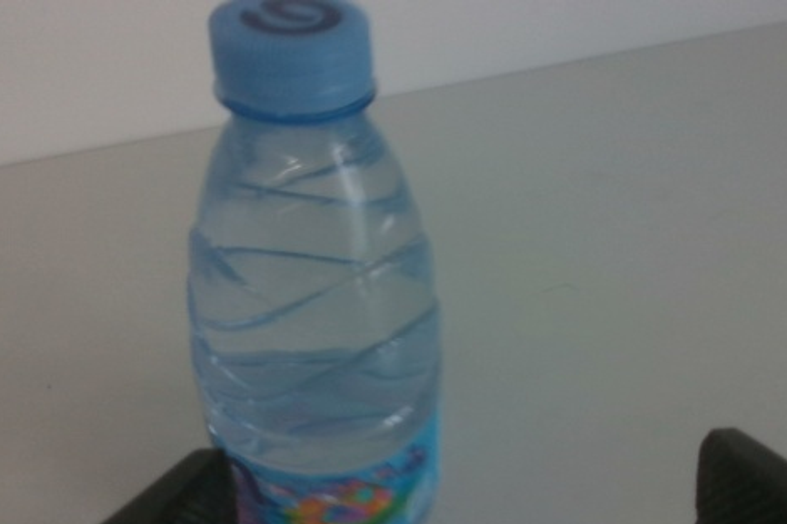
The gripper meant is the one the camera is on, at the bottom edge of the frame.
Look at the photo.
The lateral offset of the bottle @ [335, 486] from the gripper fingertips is 3.6 cm left.
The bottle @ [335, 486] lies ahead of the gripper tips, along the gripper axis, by 8.8 cm.
